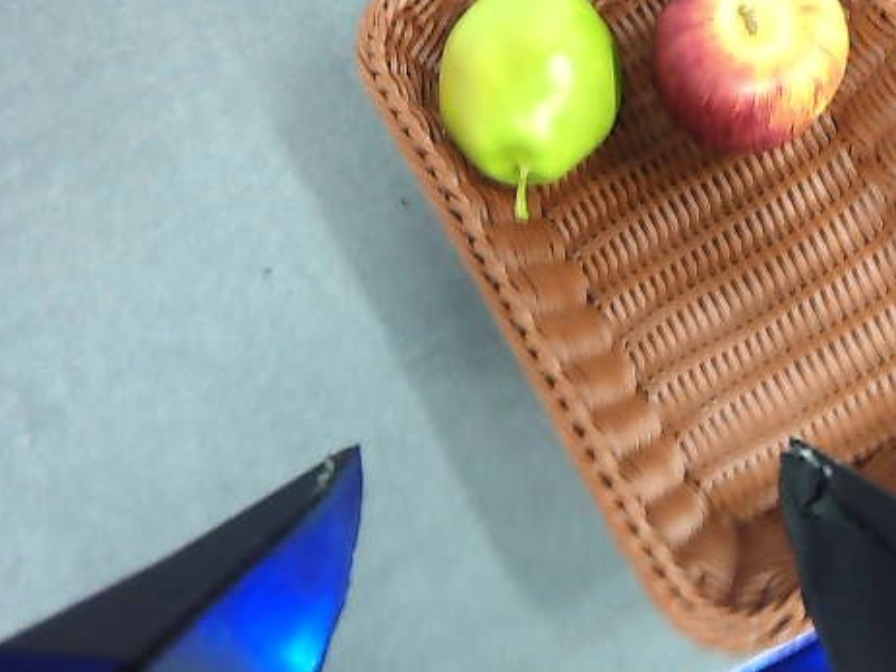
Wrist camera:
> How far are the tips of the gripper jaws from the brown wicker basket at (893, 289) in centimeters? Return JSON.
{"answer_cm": 26.8}
